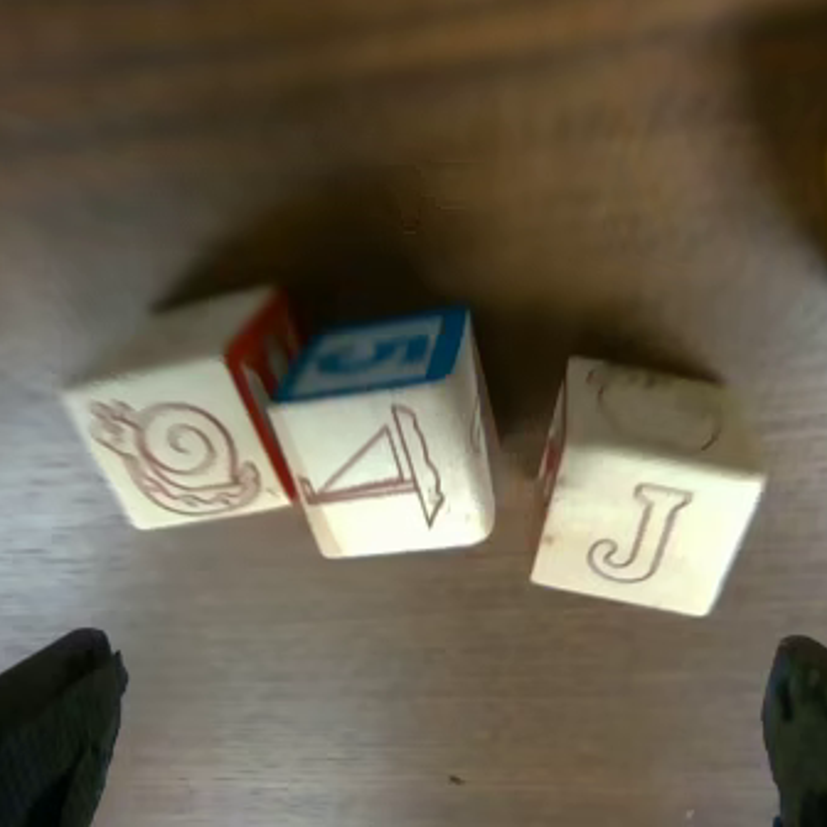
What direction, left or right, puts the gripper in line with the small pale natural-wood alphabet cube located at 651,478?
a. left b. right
b

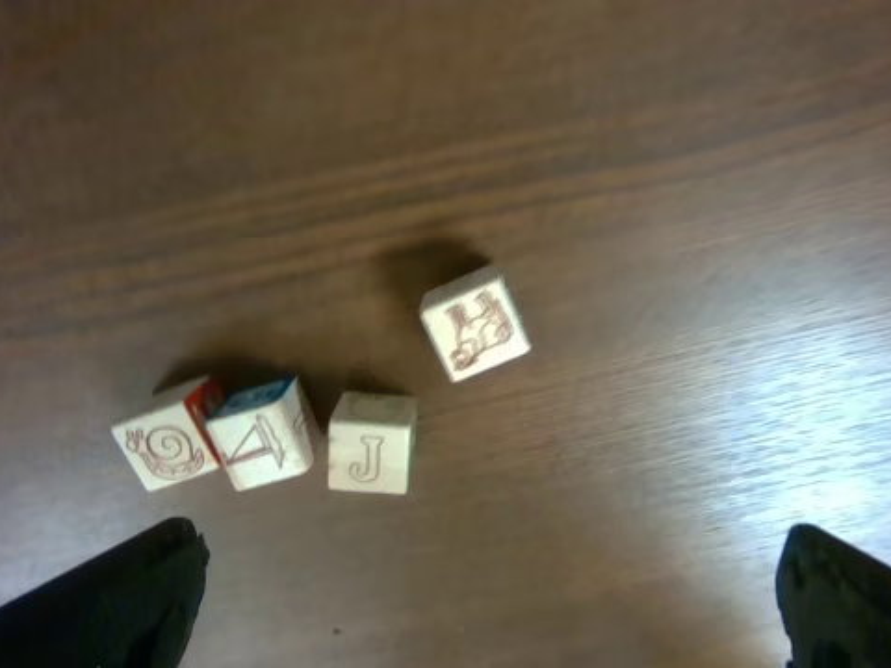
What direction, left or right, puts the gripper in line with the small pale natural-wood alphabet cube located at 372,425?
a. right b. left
b

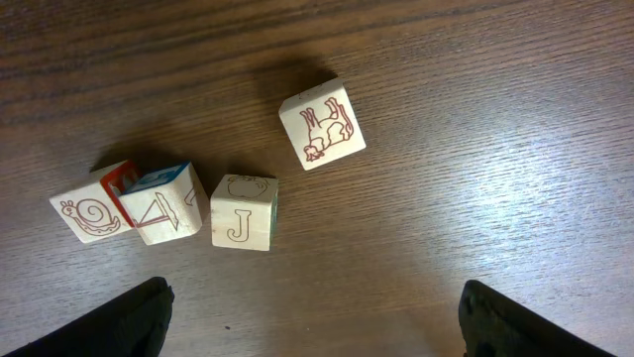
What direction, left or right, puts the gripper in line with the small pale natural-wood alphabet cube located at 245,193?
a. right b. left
b

